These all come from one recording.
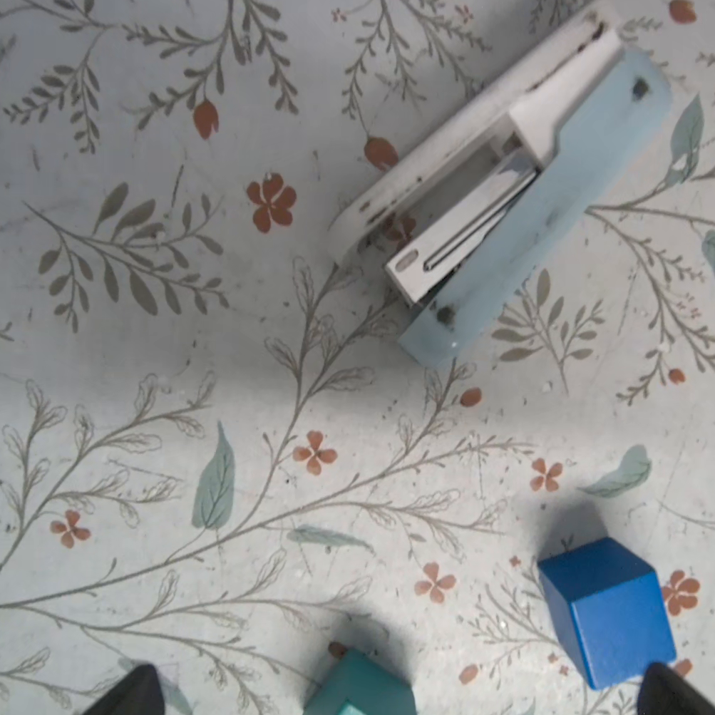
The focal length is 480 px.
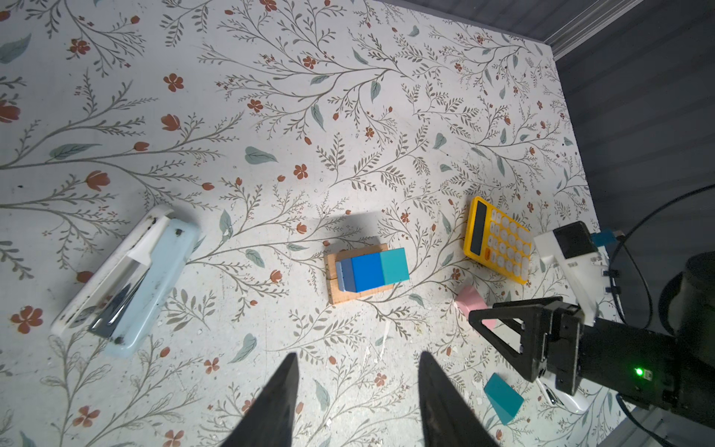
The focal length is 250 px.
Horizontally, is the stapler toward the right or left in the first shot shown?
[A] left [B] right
B
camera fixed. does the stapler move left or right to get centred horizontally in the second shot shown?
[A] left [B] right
B
